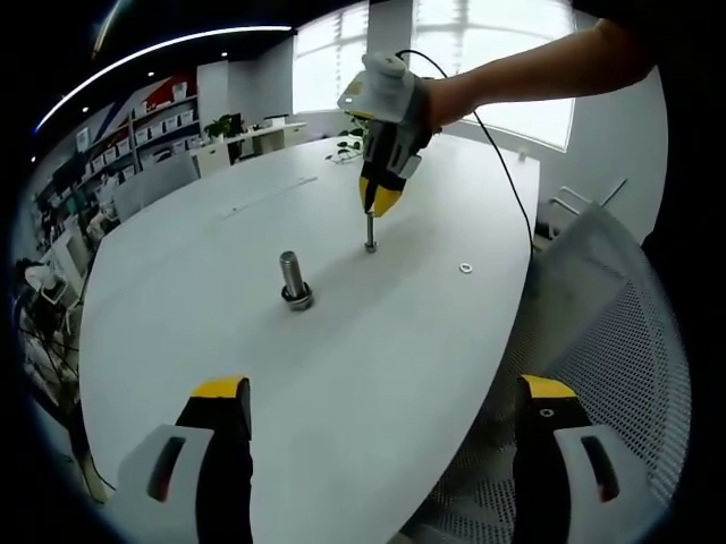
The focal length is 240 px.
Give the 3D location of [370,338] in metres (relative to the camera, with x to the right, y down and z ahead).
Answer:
(-0.006, 0.061, 0.237)

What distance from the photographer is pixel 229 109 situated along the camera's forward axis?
3.169 meters

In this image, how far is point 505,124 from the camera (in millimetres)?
1718

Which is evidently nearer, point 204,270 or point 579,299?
point 579,299

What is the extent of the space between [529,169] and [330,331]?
4.346 feet

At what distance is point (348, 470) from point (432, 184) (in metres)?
0.651

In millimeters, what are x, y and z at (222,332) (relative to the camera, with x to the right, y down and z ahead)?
(-175, 62, 229)

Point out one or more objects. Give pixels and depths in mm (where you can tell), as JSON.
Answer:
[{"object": "mesh chair", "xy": [613, 339]}, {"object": "large upright bolt", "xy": [293, 277], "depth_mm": 239}, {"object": "small upright bolt", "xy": [370, 234], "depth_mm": 337}]

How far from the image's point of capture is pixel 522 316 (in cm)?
27.4

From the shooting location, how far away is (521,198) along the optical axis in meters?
0.597

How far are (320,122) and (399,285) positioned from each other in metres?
3.756

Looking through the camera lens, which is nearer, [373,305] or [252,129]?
[373,305]

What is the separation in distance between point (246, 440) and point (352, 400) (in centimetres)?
12.9

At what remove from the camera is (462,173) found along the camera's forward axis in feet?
2.395

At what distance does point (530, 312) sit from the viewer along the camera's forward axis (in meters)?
0.273

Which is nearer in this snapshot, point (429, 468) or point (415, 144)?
point (429, 468)

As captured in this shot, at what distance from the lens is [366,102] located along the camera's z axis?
0.605 feet

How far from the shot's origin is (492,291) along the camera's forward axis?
0.293 meters
